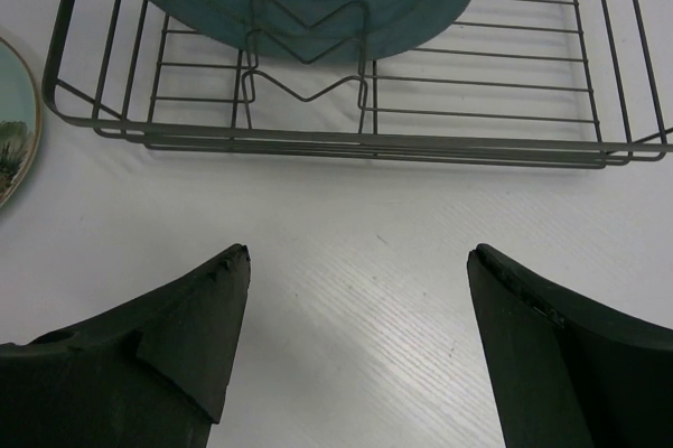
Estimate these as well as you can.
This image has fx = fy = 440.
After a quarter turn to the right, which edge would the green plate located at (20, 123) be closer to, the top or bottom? top
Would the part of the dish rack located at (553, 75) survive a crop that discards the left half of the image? yes
